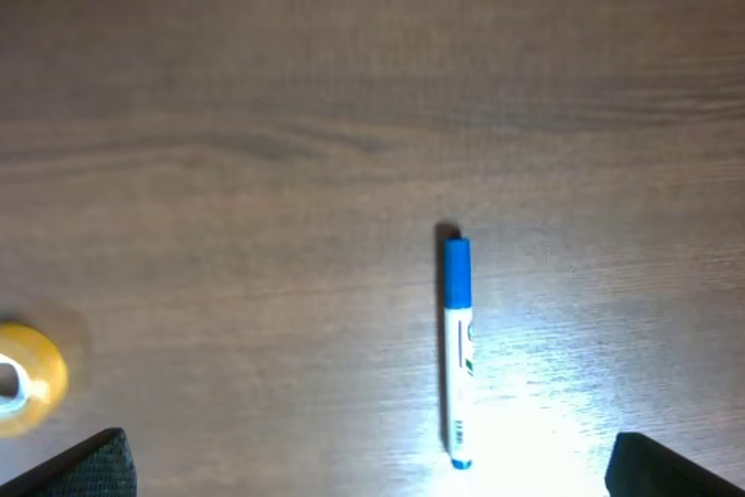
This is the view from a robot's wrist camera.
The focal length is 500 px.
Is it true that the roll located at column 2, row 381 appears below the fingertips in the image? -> No.
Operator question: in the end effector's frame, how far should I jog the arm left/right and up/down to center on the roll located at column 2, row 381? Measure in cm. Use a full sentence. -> The sideways and vertical offset from the gripper's axis to the roll located at column 2, row 381 is 20.7 centimetres to the left and 9.6 centimetres down.
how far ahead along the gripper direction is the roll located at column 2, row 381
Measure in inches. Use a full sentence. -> For the fingertips to be even with the roll located at column 2, row 381, the arm must advance 5.8 inches.
